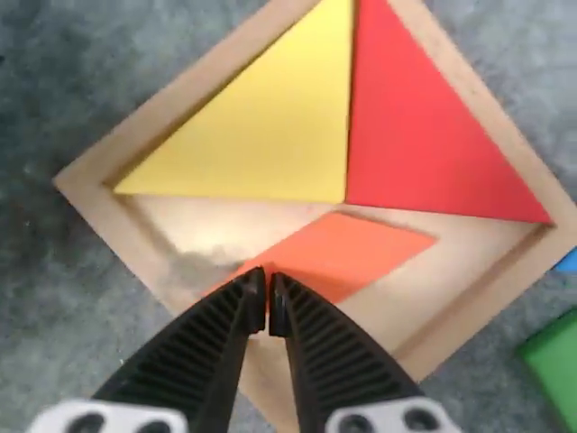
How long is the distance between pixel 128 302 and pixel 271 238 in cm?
5.1

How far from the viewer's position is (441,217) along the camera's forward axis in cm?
13.8

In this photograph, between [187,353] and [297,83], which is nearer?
[187,353]

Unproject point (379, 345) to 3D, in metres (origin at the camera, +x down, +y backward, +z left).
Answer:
(0.030, -0.093, -0.022)

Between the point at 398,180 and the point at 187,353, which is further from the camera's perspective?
the point at 398,180

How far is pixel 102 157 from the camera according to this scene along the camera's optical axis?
0.12 meters

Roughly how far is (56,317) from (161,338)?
0.06 m

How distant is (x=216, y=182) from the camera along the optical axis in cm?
12.4

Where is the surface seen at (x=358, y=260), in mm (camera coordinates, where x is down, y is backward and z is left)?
(16, -133, -24)

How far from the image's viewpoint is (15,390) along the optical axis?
0.428ft

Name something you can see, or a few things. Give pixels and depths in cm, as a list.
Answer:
- red triangle (424, 153): 12.9 cm
- square wooden tray (136, 143): 12.3 cm
- yellow triangle (271, 135): 12.4 cm

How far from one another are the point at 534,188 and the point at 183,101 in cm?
11.4

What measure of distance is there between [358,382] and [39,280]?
104 mm

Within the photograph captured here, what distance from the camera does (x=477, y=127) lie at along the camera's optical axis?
0.13 metres

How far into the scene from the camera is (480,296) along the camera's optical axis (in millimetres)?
133

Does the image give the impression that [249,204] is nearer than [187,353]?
No

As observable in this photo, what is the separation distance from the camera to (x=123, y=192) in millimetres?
124

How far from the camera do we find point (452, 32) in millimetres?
137
